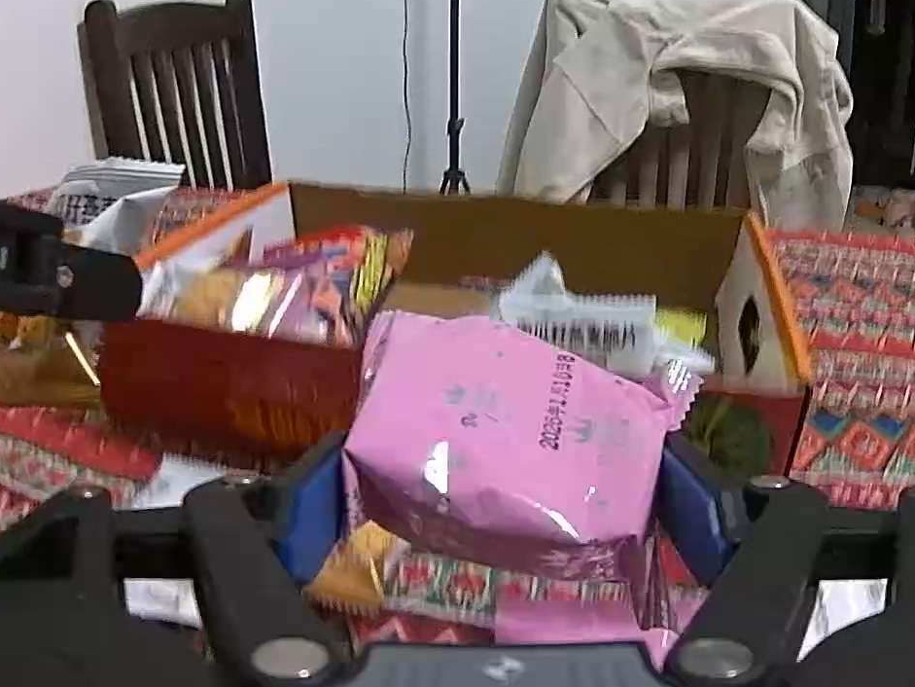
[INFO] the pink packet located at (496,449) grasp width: 0.055 m
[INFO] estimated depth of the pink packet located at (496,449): 0.125 m
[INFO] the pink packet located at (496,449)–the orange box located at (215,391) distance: 0.217 m
